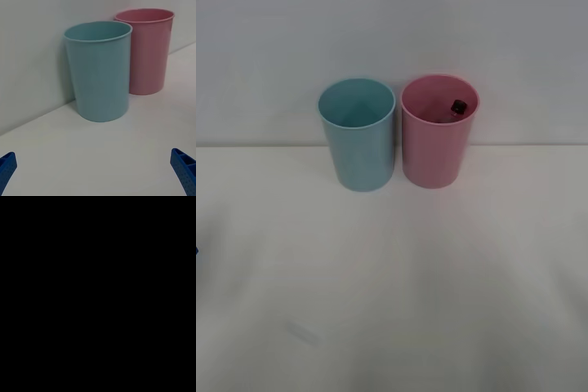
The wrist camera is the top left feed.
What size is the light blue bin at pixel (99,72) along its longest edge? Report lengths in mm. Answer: 266 mm
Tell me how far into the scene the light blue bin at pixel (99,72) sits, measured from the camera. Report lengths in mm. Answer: 460 mm
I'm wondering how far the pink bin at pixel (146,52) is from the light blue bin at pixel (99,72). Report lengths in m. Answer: 0.170 m
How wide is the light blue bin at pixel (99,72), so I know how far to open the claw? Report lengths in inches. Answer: 5.7 in
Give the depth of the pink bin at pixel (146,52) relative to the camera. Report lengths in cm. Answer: 55.0 cm
